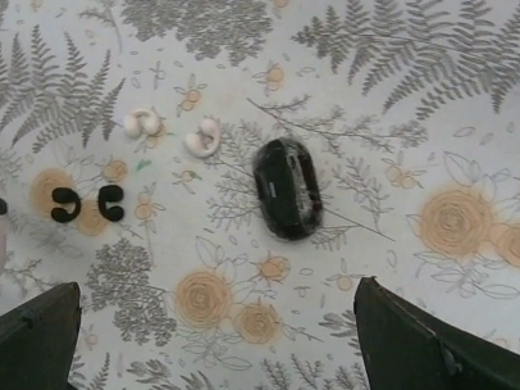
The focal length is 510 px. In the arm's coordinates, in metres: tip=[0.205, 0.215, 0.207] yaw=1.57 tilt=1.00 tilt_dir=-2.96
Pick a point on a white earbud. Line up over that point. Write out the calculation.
White earbud: at (209, 127)
Going straight down, the gripper lands at: (303, 287)
Gap right in the image ≈ -0.061 m
Gap up in the image ≈ 0.110 m
Image right, in the arm's axes = (cos(yaw), sin(yaw)) = (cos(1.57), sin(1.57)) = (0.001, 1.000)
Image up, in the arm's axes = (-sin(yaw), cos(yaw)) = (-1.000, 0.001)
Move = gap right × image right + gap up × image up = -0.061 × (0.001, 1.000) + 0.110 × (-1.000, 0.001) = (-0.110, -0.061) m
Target = tip + move = (0.205, 0.215) + (-0.110, -0.061) = (0.095, 0.154) m
Length of the move = √((-0.110)² + (-0.061)²) = 0.126 m
Lined up already (within 0.02 m)? 0.126 ≥ 0.02, so no
